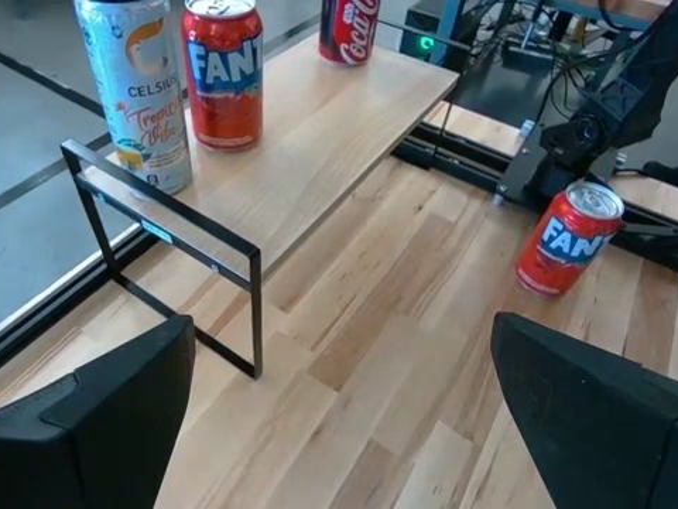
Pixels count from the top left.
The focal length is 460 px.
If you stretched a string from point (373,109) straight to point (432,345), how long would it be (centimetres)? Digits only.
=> 26
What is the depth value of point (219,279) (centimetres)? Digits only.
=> 51
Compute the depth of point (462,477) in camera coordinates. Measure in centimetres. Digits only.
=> 40
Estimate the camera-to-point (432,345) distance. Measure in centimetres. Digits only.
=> 48
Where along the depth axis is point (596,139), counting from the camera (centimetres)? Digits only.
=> 54
